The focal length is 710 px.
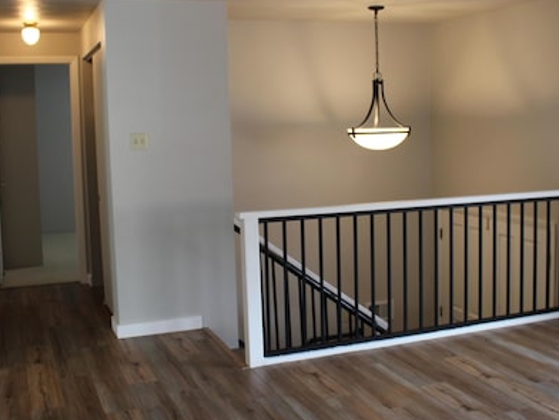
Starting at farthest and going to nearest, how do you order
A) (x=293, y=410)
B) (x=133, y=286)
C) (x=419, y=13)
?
(x=419, y=13), (x=133, y=286), (x=293, y=410)

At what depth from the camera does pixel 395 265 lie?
6864 mm

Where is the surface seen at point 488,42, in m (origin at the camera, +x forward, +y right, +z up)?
(5.82, 1.74, 1.39)

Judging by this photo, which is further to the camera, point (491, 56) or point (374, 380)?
point (491, 56)

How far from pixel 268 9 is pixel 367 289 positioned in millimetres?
2750

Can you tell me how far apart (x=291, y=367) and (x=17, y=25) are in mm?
3682

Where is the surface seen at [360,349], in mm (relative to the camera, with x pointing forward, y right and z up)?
(4435, 501, -862)

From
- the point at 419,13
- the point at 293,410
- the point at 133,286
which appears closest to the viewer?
the point at 293,410

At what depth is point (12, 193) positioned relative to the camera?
7.55 metres

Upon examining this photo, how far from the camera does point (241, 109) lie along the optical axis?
6.14 meters

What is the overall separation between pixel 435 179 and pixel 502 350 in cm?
271

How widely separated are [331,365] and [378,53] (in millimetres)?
3323

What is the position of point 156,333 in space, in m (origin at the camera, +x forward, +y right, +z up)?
(4.93, -0.84, -0.84)

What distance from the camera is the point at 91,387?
156 inches

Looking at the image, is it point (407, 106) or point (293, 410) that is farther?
point (407, 106)

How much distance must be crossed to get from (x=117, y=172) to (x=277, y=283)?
7.18ft

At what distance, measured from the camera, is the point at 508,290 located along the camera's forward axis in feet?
16.5

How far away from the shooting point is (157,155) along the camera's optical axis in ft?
15.9

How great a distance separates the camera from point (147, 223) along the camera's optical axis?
4873 millimetres

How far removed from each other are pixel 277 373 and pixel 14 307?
2.82 meters

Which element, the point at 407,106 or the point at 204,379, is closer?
the point at 204,379

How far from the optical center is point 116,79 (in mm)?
4722

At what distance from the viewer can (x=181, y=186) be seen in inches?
194
